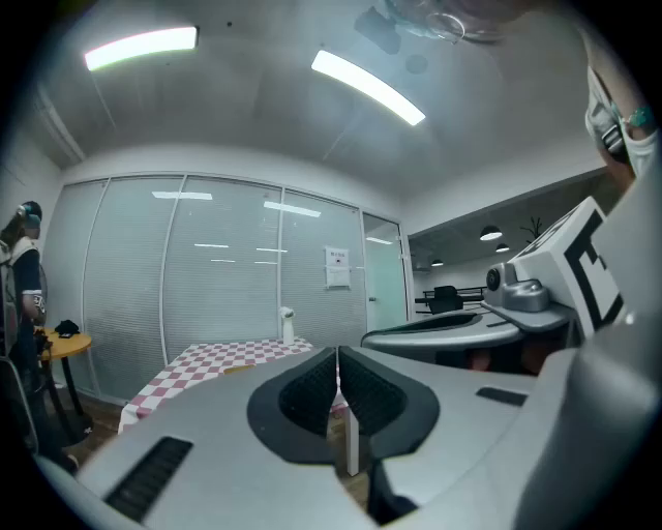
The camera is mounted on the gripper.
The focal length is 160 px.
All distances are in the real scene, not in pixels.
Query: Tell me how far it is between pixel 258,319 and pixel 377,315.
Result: Roughly 1.48 metres.
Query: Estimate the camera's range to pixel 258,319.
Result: About 1.32 metres from the camera.
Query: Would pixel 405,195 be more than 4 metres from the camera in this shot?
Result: no
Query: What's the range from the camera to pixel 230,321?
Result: 1.20 metres, roughly.
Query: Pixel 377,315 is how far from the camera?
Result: 2.02 metres or so.
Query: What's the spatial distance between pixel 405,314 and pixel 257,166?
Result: roughly 2.95 metres
